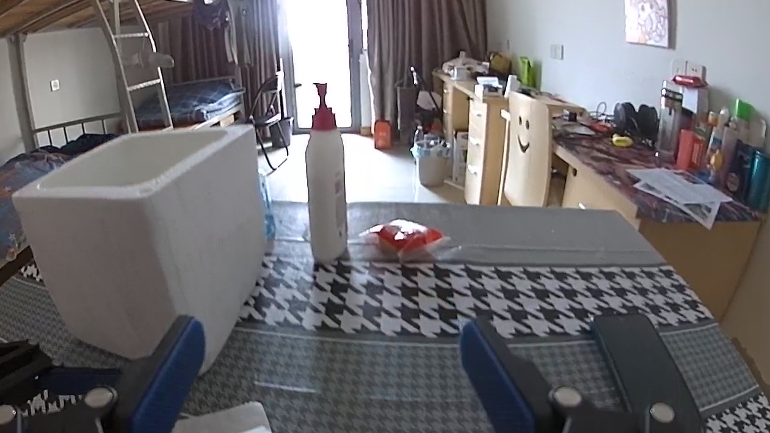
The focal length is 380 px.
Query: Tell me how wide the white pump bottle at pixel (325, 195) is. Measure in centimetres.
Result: 4.0
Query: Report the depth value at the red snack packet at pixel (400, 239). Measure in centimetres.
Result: 41.9
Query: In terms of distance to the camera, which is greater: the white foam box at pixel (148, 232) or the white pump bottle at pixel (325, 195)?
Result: white pump bottle
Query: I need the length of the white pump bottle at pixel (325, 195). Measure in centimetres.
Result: 19.8
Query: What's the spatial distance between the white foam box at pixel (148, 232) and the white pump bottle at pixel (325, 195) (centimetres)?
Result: 21.3
